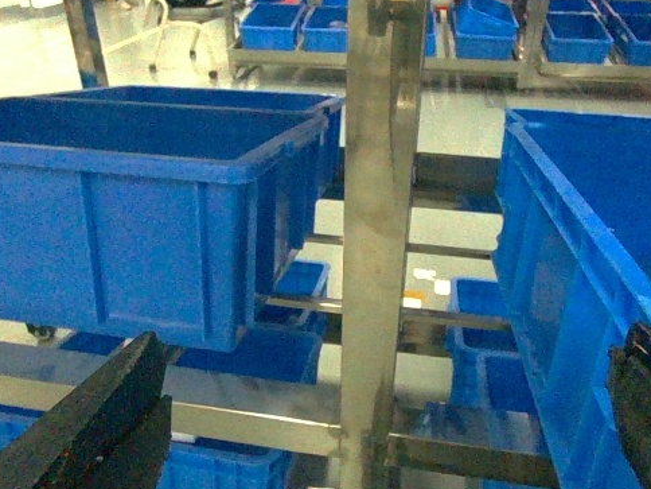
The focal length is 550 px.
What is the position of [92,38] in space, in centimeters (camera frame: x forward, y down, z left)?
(108.4, -41.0, 46.3)

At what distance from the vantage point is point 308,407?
434 millimetres

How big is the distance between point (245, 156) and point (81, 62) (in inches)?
32.56

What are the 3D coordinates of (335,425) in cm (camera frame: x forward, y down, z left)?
(42.2, 13.9, -0.8)

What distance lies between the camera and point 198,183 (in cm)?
42.1

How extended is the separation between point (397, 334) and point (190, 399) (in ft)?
0.608

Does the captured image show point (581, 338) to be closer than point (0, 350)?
Yes

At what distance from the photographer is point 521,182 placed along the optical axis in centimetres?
53.2

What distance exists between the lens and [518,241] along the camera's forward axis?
0.526 meters

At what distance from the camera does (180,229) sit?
0.444 m

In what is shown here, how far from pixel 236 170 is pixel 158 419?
1.077 ft

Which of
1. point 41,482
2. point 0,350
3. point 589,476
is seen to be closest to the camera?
point 41,482

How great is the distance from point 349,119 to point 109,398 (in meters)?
0.242

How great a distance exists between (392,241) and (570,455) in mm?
167

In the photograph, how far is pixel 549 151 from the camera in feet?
2.004

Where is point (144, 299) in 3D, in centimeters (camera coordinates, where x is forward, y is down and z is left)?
(47.9, 4.8, 15.6)

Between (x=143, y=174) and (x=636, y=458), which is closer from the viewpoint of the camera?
(x=636, y=458)

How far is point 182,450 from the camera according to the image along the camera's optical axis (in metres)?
0.687

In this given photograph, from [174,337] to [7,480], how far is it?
430 mm

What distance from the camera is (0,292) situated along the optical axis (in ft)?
1.671

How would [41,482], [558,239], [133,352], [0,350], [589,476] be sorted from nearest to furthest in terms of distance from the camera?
[41,482], [133,352], [589,476], [558,239], [0,350]

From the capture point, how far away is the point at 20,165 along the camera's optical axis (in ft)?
1.457
